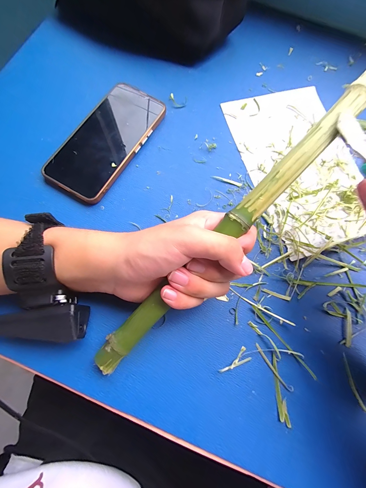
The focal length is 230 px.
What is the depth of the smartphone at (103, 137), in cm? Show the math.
Edge pixels: (143, 92), (65, 190)
Actual size across the view ≈ 15.5 cm
Size in the image = √((143 - 65)² + (190 - 92)²) = 125 px
Depth = focal length · actual size / size in the image = 230 · 15.5 / 125 = 28.5 cm
